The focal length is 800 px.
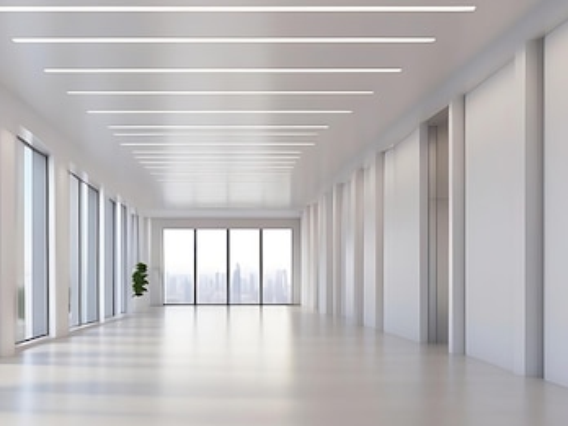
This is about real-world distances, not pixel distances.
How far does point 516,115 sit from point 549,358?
373cm

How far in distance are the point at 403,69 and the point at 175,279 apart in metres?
35.5

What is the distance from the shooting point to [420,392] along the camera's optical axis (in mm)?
10428

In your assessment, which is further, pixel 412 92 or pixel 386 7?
pixel 412 92

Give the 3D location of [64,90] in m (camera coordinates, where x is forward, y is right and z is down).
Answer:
(15.43, -4.25, -2.37)

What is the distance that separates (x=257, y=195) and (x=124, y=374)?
77.5ft

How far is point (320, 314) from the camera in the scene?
112 feet

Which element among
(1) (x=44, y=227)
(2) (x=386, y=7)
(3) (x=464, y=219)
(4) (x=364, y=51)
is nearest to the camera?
(2) (x=386, y=7)

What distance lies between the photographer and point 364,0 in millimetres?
10918

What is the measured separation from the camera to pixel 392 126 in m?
20.2

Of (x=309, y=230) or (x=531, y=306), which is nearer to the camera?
(x=531, y=306)

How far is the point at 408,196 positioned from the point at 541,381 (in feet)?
29.0

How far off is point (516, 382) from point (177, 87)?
7977 millimetres

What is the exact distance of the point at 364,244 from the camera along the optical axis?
25.5 metres

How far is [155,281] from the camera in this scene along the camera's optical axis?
4690 centimetres

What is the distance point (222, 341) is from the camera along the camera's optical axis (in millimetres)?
19196

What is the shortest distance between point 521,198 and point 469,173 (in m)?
3.29

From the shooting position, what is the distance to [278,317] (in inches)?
1258

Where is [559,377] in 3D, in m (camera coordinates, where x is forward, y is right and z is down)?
(11.62, 3.88, 2.35)

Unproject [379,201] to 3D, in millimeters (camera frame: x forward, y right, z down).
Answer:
(23260, 2701, -311)

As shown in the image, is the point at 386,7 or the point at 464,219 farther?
the point at 464,219

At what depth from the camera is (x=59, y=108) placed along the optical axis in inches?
676

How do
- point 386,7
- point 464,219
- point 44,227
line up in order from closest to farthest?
point 386,7, point 464,219, point 44,227
